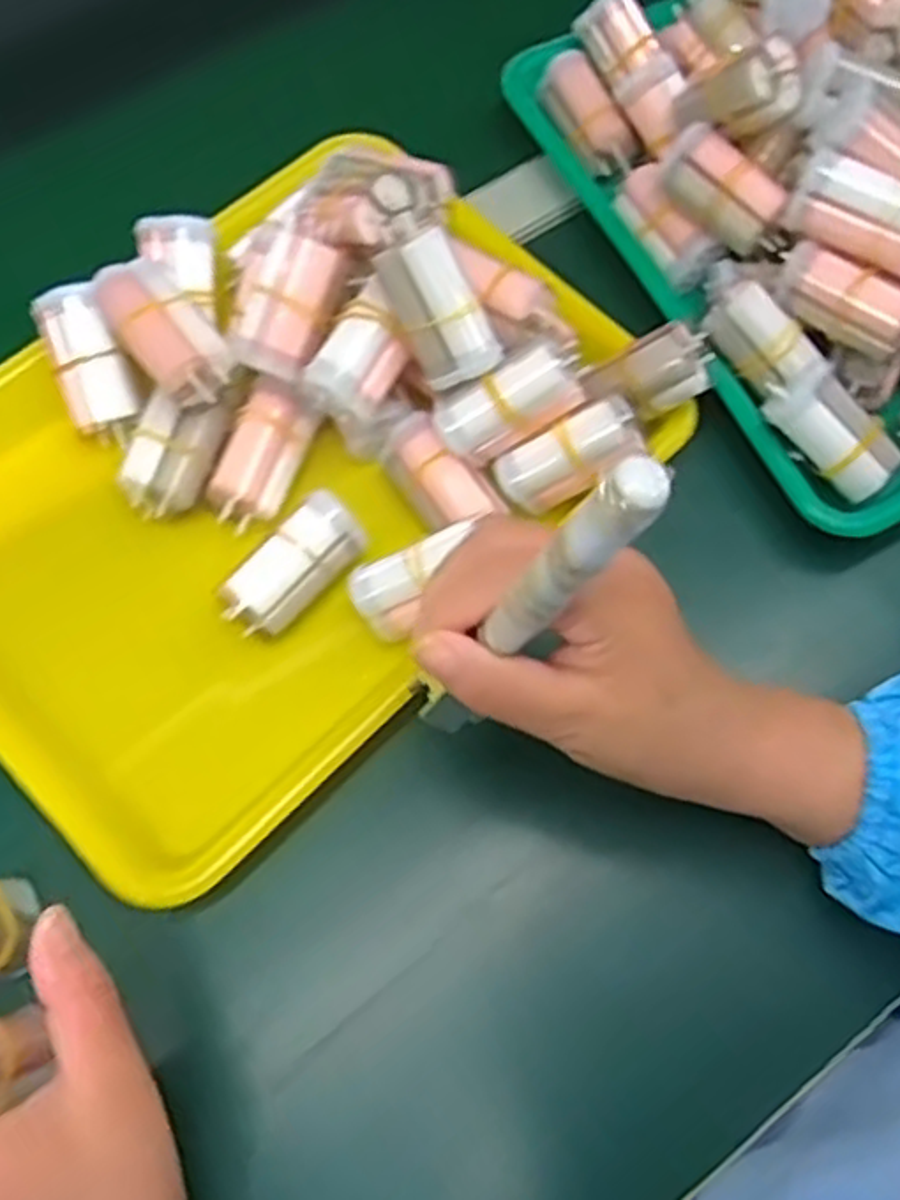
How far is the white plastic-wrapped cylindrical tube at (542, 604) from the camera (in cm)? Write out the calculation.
Endpoints: (660, 462), (431, 723)
Actual size ~ 10.9 cm
Size in pixels = sqrt((660 - 431)**2 + (723 - 462)**2) = 347 px
Focal length ~ 1020 px
Depth = focal length * actual size / size in pixels = 1020 * 10.9 / 347 = 32.0 cm
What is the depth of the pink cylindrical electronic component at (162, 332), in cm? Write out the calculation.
Endpoints: (104, 268), (220, 391)
Actual size ~ 7.5 cm
Size in pixels = sqrt((220 - 104)**2 + (391 - 268)**2) = 169 px
Depth = focal length * actual size / size in pixels = 1020 * 7.5 / 169 = 45.3 cm
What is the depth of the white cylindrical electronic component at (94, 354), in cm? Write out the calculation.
Endpoints: (63, 284), (123, 445)
Actual size ~ 8.0 cm
Size in pixels = sqrt((123 - 63)**2 + (445 - 284)**2) = 172 px
Depth = focal length * actual size / size in pixels = 1020 * 8.0 / 172 = 47.4 cm
